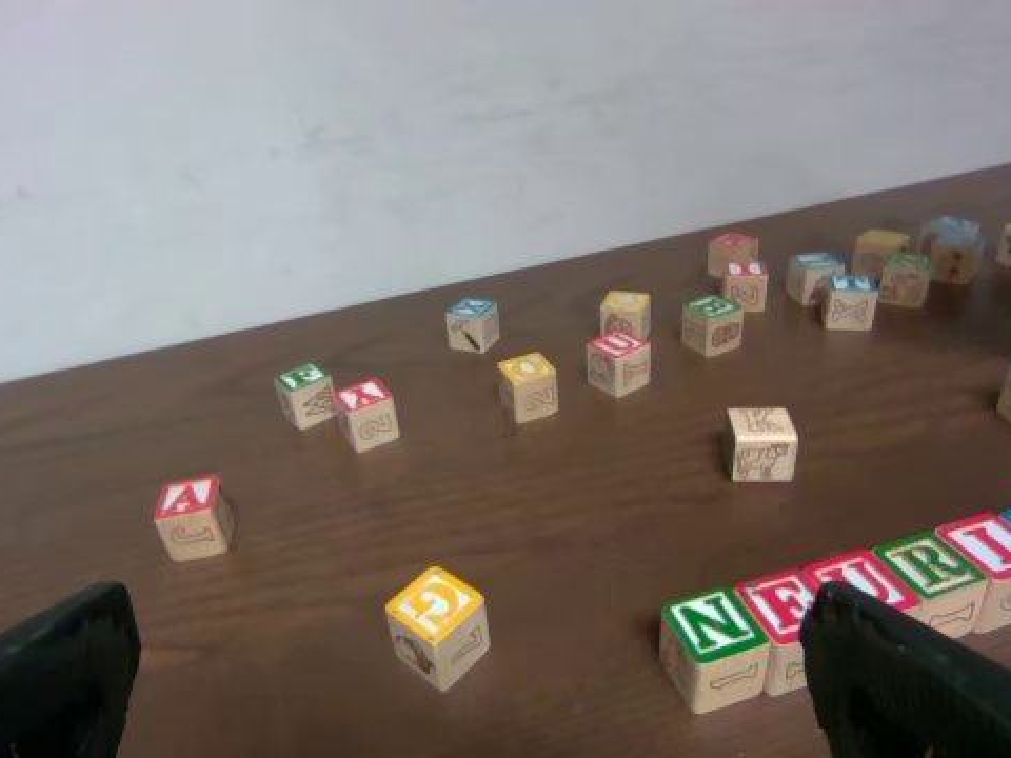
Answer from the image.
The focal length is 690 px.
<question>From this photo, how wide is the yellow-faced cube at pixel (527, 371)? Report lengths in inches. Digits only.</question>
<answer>1.3</answer>
